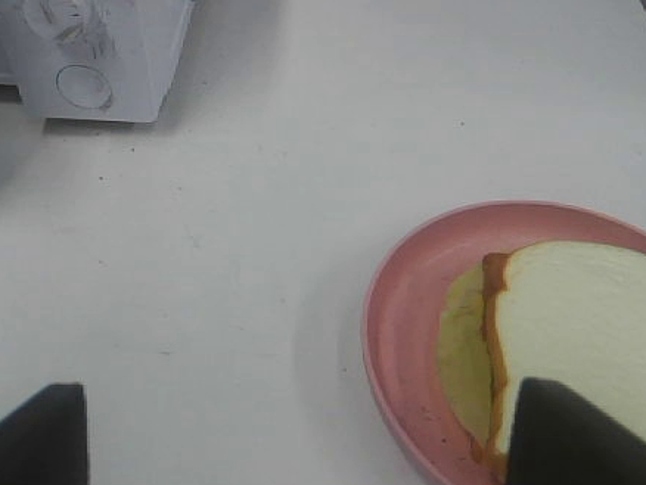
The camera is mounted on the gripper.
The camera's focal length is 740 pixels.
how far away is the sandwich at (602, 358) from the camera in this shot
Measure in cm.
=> 35.2 centimeters
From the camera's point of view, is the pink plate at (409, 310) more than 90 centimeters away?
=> no
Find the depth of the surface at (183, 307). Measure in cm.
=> 42.8 centimeters
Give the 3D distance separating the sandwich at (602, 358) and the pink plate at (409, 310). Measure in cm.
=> 10.6 centimeters
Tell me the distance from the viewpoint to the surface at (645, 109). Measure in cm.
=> 57.2 centimeters
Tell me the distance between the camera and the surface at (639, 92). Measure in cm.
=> 58.8 centimeters
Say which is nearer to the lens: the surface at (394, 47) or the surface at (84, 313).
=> the surface at (84, 313)
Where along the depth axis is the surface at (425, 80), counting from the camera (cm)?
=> 58.8 centimeters
